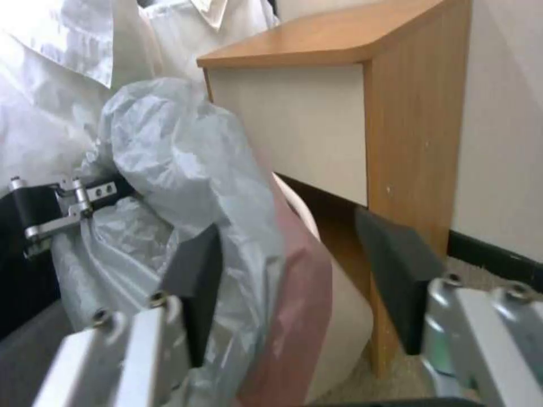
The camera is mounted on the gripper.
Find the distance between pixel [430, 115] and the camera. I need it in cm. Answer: The camera is 43.8 centimetres from pixel [430, 115].
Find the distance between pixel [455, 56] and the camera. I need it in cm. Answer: The camera is 46.1 centimetres from pixel [455, 56].
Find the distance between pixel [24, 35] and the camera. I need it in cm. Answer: The camera is 39.8 centimetres from pixel [24, 35].
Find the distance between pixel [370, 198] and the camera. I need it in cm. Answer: The camera is 38.0 centimetres from pixel [370, 198].
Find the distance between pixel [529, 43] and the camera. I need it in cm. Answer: The camera is 44.0 centimetres from pixel [529, 43].
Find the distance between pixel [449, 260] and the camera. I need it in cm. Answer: The camera is 65.3 centimetres from pixel [449, 260].
